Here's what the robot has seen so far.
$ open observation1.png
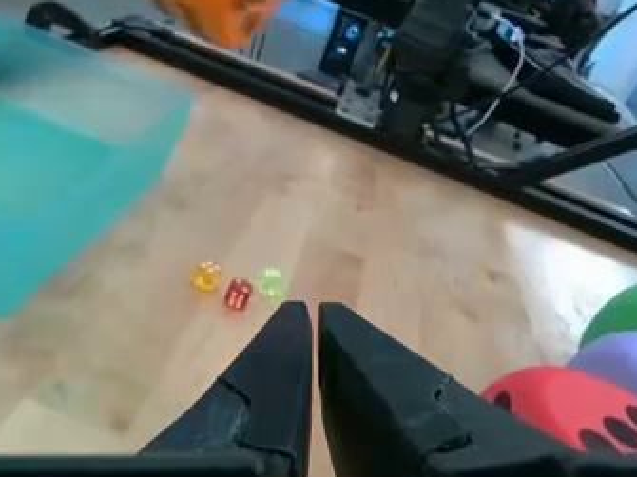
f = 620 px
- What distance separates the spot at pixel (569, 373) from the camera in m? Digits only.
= 0.28
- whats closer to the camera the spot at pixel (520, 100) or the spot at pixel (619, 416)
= spot at pixel (619, 416)
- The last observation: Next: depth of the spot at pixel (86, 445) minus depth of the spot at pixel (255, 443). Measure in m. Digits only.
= 0.19
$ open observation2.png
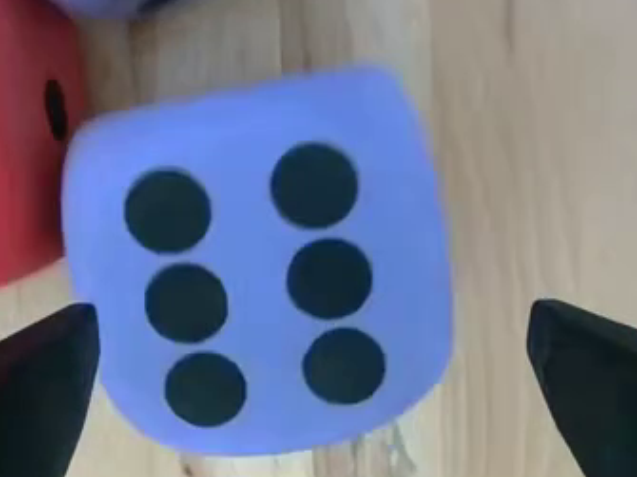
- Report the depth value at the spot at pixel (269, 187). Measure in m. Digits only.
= 0.12
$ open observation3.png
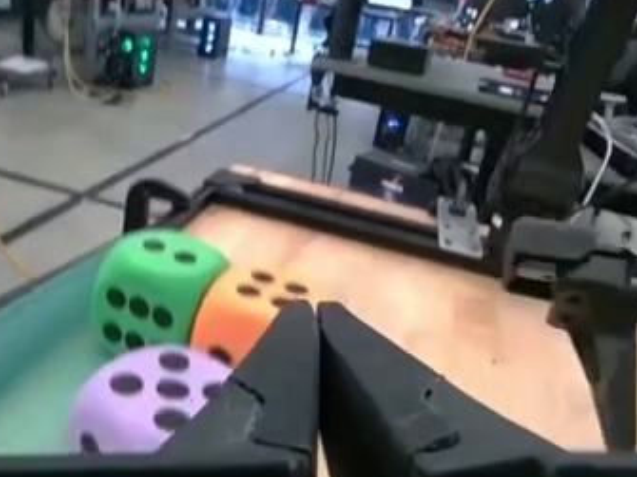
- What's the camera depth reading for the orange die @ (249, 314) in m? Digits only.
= 0.39
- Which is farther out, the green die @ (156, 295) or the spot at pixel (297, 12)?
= spot at pixel (297, 12)
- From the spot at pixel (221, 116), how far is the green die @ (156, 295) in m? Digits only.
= 4.14
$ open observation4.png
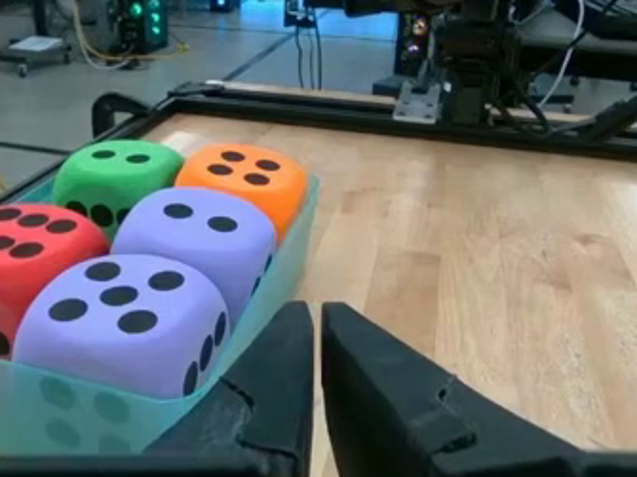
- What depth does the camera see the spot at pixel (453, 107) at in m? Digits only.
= 0.73
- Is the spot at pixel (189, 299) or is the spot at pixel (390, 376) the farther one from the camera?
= spot at pixel (189, 299)
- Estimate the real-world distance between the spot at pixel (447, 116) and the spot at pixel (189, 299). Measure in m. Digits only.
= 0.53
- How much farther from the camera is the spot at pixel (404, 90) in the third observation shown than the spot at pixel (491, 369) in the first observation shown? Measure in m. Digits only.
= 0.69
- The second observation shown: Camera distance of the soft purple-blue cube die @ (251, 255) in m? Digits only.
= 0.12
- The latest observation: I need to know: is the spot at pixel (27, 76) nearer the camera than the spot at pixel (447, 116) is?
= No
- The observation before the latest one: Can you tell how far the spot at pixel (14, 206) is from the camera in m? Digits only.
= 2.47
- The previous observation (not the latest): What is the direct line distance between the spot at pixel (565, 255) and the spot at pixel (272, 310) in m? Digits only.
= 0.19
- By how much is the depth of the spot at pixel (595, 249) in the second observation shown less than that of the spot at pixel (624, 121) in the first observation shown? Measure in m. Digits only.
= 0.84
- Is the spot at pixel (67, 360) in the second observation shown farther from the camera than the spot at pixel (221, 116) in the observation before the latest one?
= No
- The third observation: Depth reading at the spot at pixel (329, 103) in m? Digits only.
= 1.22
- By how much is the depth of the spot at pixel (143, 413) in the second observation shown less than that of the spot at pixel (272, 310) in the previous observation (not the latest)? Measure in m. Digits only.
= 0.26
